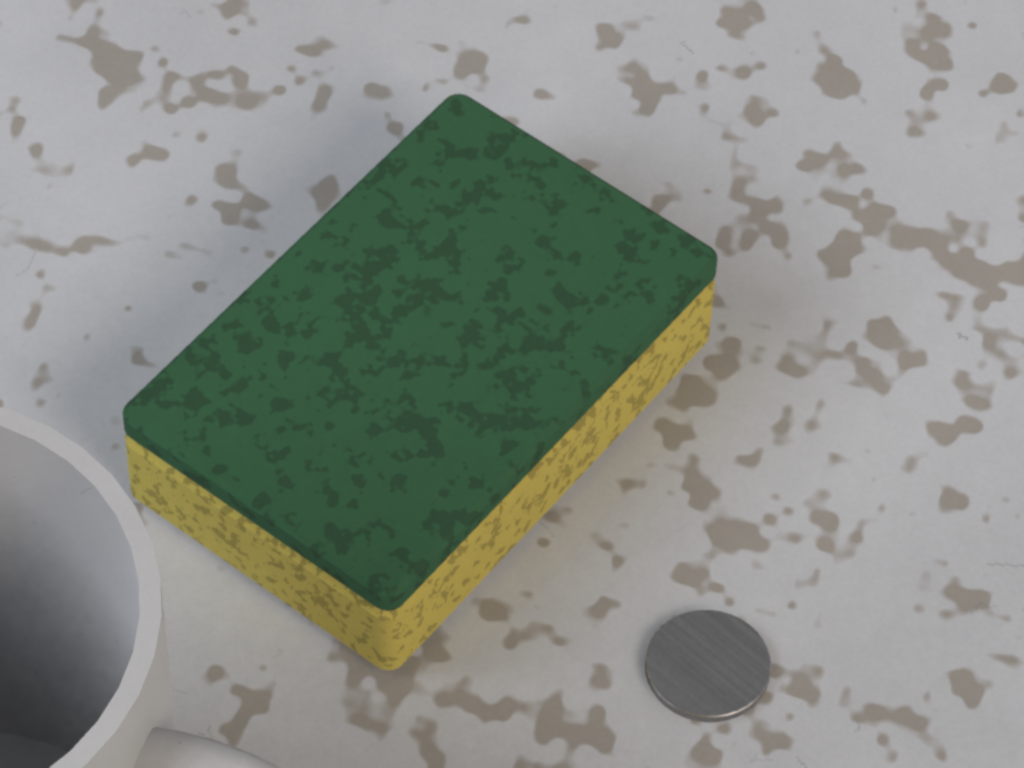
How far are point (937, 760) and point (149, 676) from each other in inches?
6.20

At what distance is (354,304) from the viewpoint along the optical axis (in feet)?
2.10

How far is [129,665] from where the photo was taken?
519mm

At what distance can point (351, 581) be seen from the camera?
611 millimetres

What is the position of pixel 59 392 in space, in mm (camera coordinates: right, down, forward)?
(-78, 1, 660)

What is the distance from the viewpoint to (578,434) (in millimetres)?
637

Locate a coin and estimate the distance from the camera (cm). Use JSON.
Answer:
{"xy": [708, 666], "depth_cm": 62.8}

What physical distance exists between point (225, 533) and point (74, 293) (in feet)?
0.21

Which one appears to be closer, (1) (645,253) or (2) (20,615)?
(2) (20,615)

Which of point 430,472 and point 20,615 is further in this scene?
point 430,472

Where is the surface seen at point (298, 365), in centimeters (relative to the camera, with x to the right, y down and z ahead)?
(-3.5, -0.3, 63.3)

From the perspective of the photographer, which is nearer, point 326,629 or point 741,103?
point 326,629

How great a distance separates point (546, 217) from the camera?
25.68 inches

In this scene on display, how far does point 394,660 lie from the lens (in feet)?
2.05

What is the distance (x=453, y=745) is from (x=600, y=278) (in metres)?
0.08

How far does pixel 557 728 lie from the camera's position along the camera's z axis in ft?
2.04

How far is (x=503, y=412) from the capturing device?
0.63 meters

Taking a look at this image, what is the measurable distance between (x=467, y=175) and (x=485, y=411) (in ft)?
0.16
